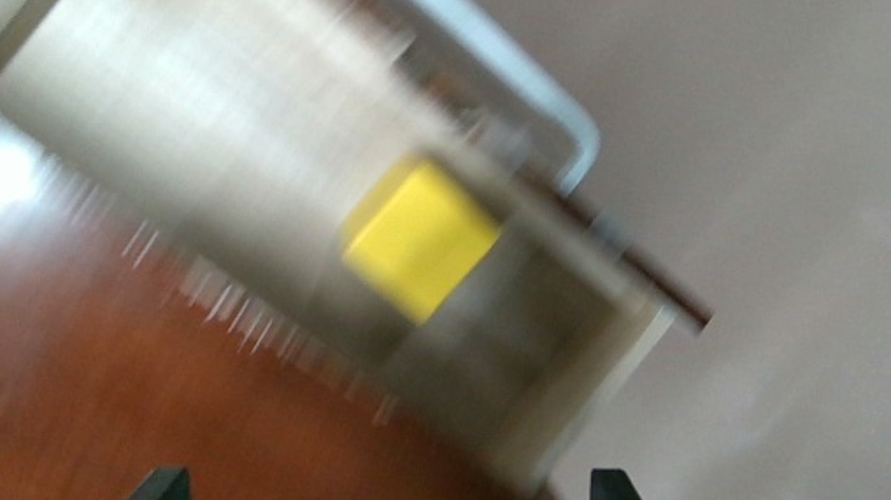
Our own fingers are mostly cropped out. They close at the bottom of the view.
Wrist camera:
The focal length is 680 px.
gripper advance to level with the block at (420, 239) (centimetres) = 14.8
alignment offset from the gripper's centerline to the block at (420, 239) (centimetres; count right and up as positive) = [0.4, 4.5]
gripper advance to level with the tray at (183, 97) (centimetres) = 15.2
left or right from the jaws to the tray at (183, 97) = left
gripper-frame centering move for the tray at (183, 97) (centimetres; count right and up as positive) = [-10.3, 10.9]
